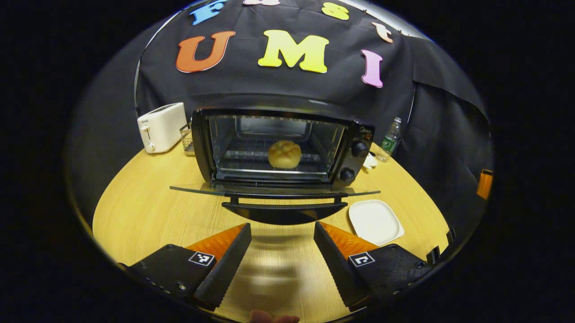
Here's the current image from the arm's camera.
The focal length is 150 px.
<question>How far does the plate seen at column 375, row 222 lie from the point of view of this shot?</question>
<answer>9.0 in</answer>
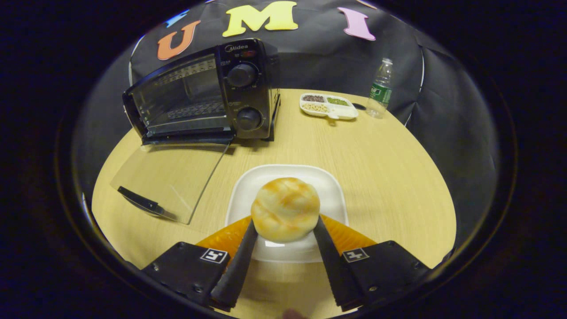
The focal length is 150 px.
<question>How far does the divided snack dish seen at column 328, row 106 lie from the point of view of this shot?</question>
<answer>12.7 in</answer>
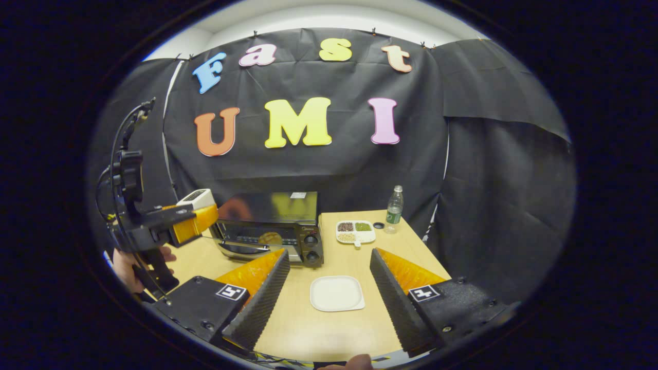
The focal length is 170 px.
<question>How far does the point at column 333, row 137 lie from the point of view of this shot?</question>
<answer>32.8 in</answer>
